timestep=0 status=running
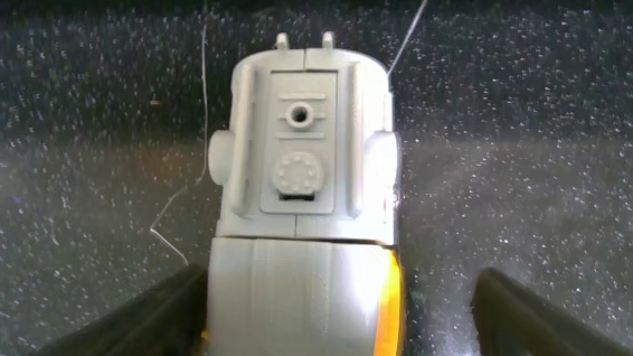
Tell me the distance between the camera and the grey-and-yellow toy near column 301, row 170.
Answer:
8.5 cm
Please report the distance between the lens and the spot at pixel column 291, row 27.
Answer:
17.7 cm
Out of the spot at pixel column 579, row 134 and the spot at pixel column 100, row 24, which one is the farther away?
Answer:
The spot at pixel column 100, row 24
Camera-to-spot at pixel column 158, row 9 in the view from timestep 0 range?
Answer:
18.3 cm
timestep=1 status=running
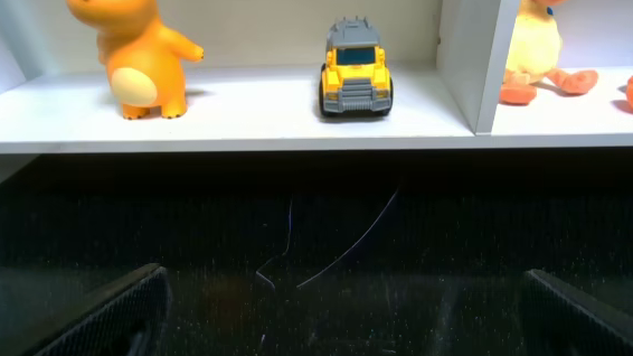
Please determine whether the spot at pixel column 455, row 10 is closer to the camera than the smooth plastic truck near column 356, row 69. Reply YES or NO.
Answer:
NO
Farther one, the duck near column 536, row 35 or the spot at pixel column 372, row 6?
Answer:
The spot at pixel column 372, row 6
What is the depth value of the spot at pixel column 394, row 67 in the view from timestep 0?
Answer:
16.9 cm
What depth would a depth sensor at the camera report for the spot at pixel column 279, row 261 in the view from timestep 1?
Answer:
30.8 cm
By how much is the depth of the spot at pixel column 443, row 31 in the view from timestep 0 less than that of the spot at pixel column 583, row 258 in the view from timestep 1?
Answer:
11.9 cm
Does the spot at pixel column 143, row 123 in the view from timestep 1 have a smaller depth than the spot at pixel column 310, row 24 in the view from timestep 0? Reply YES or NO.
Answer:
NO
